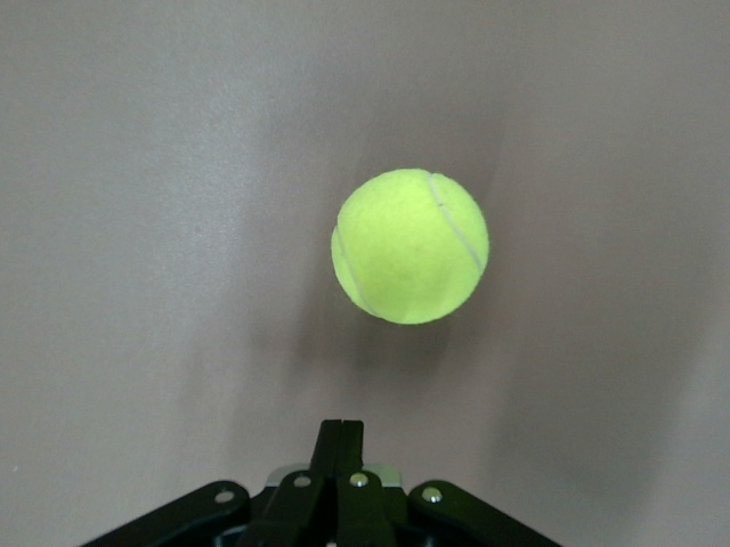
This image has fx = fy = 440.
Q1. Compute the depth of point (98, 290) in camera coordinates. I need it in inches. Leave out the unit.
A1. 7.3

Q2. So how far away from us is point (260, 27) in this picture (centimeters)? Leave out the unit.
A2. 18.0

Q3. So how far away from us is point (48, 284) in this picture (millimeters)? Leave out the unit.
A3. 181

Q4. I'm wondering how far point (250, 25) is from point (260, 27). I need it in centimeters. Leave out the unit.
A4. 0.4

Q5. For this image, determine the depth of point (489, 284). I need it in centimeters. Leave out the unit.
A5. 21.1

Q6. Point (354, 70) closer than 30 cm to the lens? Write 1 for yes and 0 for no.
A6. 1

